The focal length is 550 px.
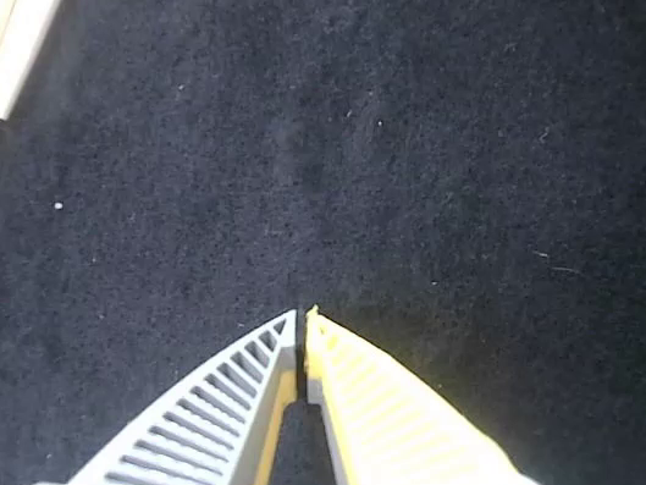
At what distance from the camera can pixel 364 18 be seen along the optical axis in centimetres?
14.4

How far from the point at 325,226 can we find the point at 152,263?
0.155ft

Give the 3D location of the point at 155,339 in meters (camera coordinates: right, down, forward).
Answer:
(-0.044, 0.025, 0.146)

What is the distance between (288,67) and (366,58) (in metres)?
0.02

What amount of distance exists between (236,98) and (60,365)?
3.36 inches

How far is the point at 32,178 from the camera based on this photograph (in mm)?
155

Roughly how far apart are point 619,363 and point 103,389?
0.13m

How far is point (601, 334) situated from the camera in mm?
130

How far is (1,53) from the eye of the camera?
157mm

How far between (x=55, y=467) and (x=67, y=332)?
0.04 metres

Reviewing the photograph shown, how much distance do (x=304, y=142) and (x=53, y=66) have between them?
0.07 meters

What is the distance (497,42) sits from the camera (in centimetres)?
13.9

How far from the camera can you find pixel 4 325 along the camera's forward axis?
153 mm

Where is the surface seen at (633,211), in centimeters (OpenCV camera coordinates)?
(7.3, -0.7, 13.1)

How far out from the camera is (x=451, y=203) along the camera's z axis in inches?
5.41

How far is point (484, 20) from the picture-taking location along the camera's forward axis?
5.50 inches

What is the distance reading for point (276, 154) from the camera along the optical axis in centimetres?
14.5

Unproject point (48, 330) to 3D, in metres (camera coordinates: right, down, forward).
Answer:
(-0.074, 0.024, 0.151)
